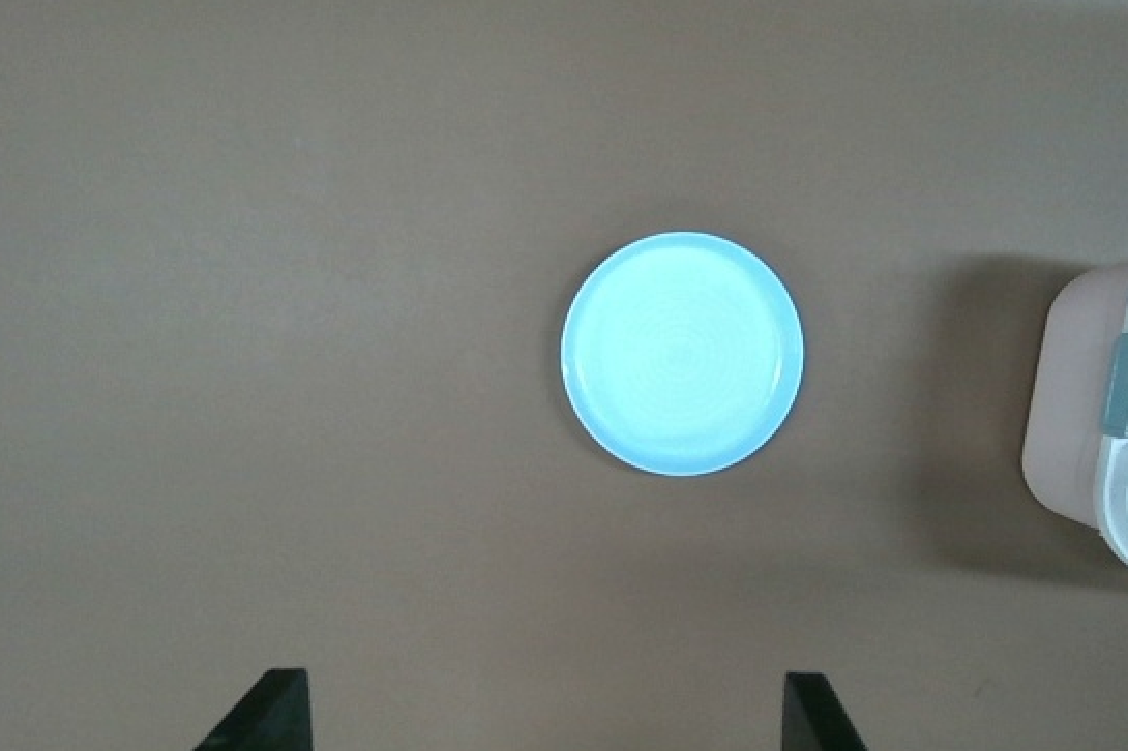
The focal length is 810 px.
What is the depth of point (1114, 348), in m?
0.498
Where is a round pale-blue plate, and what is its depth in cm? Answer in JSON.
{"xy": [681, 350], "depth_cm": 62.7}
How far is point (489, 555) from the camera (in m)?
0.636
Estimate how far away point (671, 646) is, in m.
0.646
